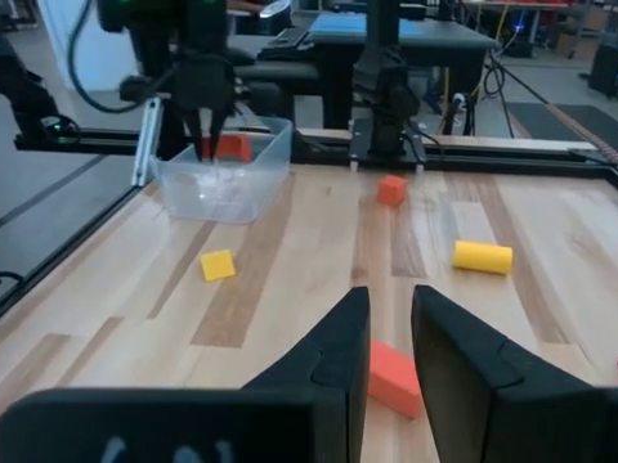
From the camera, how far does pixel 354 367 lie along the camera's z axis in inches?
2.60

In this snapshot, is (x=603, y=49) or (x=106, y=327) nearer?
(x=106, y=327)

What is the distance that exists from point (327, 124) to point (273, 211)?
2.144 ft

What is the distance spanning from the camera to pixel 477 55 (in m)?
1.088

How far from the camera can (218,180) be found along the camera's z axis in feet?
1.722

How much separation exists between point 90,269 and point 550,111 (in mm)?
4422

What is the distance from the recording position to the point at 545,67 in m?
4.854

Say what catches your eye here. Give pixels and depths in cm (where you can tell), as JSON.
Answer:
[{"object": "clear tray", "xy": [224, 187]}, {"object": "orange block", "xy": [234, 147], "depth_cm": 66.3}]

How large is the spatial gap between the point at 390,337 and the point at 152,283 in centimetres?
25.2

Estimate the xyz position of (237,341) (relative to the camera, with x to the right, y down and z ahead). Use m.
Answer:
(-0.062, 0.098, 0.377)

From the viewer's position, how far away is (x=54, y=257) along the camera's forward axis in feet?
1.629

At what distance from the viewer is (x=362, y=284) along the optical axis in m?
0.438

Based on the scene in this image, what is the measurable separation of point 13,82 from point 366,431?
2.475 ft

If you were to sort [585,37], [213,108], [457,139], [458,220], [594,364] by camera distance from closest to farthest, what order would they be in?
1. [594,364]
2. [213,108]
3. [458,220]
4. [457,139]
5. [585,37]

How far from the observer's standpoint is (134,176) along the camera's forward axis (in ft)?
2.178

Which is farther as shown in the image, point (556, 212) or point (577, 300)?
point (556, 212)

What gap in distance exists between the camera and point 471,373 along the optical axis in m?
0.061

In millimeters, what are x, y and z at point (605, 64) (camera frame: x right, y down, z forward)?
(3167, -1787, 4142)
